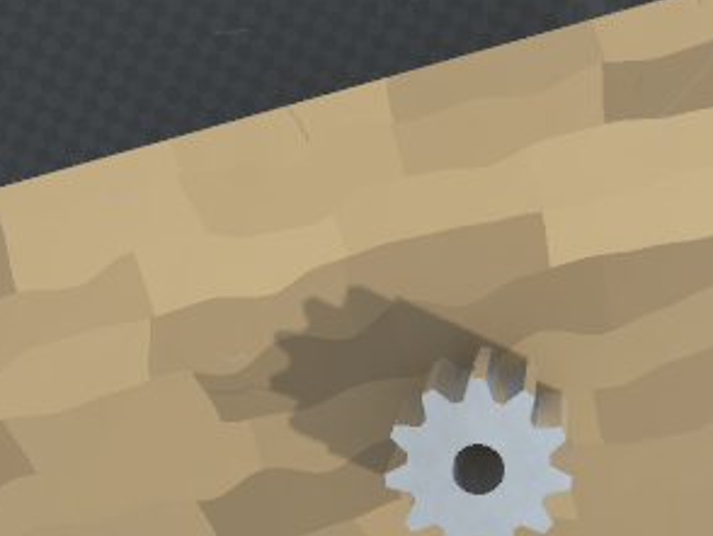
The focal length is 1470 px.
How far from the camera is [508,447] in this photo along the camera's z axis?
0.682 feet

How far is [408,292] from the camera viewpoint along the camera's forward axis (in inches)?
8.91

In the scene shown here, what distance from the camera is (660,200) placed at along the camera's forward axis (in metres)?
0.218

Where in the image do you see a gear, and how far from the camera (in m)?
(481, 479), 0.217 m

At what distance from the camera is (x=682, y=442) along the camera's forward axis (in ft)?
0.736

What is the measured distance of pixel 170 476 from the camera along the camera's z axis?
0.237 metres

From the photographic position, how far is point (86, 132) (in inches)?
42.04

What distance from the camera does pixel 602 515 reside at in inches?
8.98
